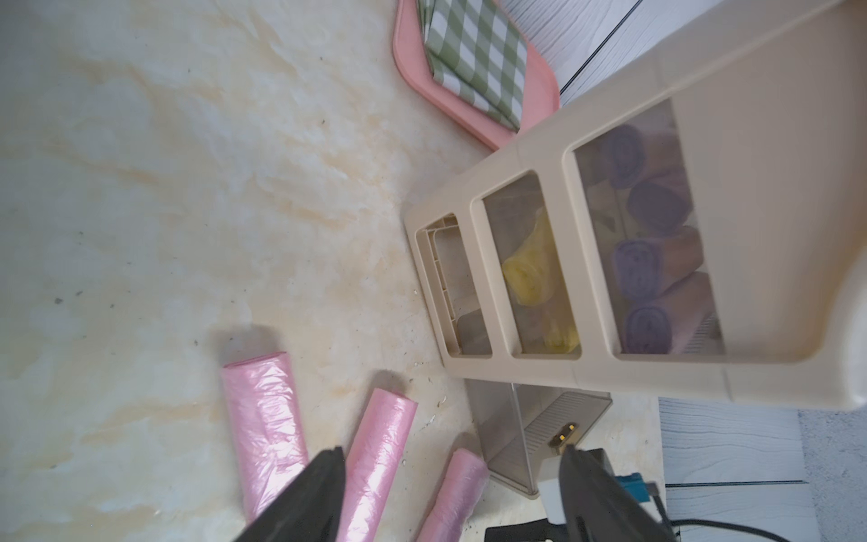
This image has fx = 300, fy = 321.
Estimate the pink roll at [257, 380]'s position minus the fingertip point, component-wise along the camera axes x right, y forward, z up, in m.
(-0.110, 0.084, -0.002)
